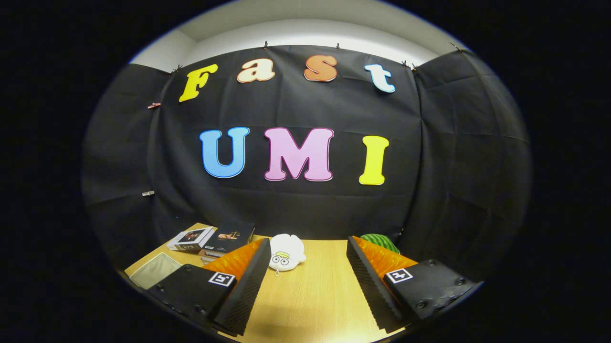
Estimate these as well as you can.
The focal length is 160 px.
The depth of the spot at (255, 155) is 0.777 meters.
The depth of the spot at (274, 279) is 0.433 meters.
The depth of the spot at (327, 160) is 0.805 meters.
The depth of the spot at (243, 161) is 0.778 meters.
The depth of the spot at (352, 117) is 0.777 meters.
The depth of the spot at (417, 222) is 0.814 meters.
